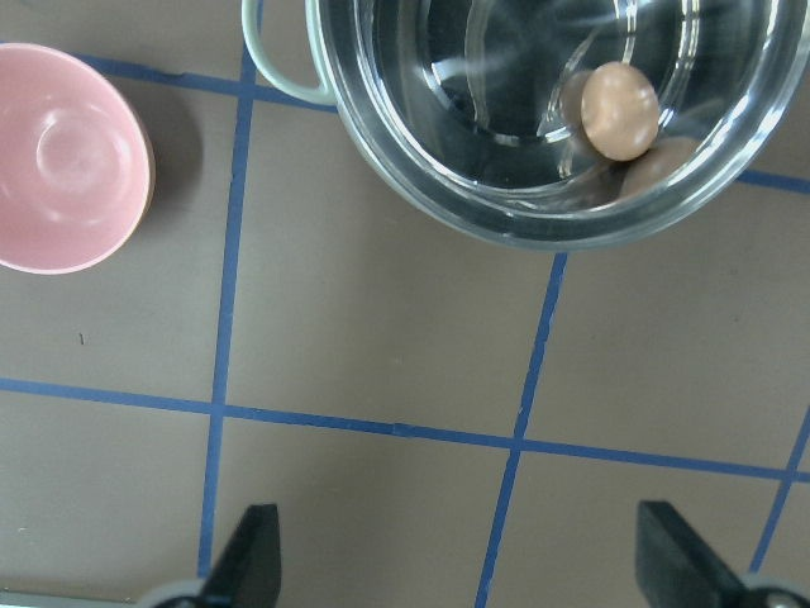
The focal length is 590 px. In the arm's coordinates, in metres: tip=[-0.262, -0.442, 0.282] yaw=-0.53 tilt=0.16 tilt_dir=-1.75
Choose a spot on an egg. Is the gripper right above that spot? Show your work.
Egg: pixel (620, 100)
Going straight down, the gripper lands at: (404, 289)
Error right in the picture ≈ 0.124 m
Error up in the picture ≈ 0.125 m
Picture right, in the arm's axes = (cos(yaw), sin(yaw)) = (cos(-0.53), sin(-0.53)) = (0.863, -0.506)
Picture up, in the arm's axes = (-sin(yaw), cos(yaw)) = (0.506, 0.863)
Move = error right * picture right + error up * picture up = 0.124 * (0.863, -0.506) + 0.125 * (0.506, 0.863) = (0.170, 0.045) m
Goal = tip + move = (-0.262, -0.442) + (0.170, 0.045) = (-0.092, -0.397) m
Length of the move = sqrt(0.170^2 + 0.045^2) = 0.176 m
Lined up (within 0.02 m)? 0.176 >= 0.02, so no
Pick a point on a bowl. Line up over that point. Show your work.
Bowl: pixel (77, 161)
Going straight down, the gripper lands at: (404, 289)
Error right in the picture ≈ -0.214 m
Error up in the picture ≈ 0.094 m
Picture right, in the arm's axes = (cos(yaw), sin(yaw)) = (cos(-0.53), sin(-0.53)) = (0.863, -0.506)
Picture up, in the arm's axes = (-sin(yaw), cos(yaw)) = (0.506, 0.863)
Move = error right * picture right + error up * picture up = -0.214 * (0.863, -0.506) + 0.094 * (0.506, 0.863) = (-0.137, 0.189) m
Goal = tip + move = (-0.262, -0.442) + (-0.137, 0.189) = (-0.399, -0.253) m
Length of the move = sqrt((-0.137)^2 + 0.189^2) = 0.233 m
Lined up before the move (within 0.02 m)? 0.233 >= 0.02, so no
